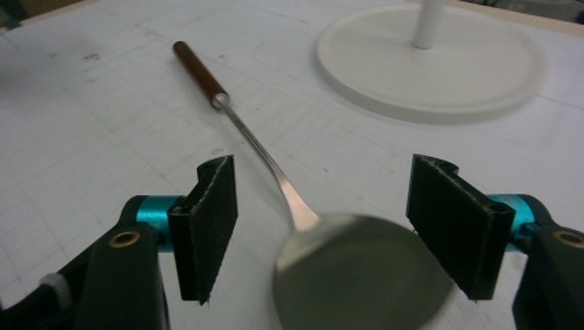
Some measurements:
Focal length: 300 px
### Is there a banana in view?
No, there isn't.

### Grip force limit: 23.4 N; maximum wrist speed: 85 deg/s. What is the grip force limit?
23.4 N

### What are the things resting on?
A whitish surface with faint grid lines.

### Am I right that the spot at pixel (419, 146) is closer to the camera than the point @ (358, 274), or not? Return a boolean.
False

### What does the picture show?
A metal utensil with a wide, rounded head and a brown handle lies between two black gripper fingers, with a round white base behind it.

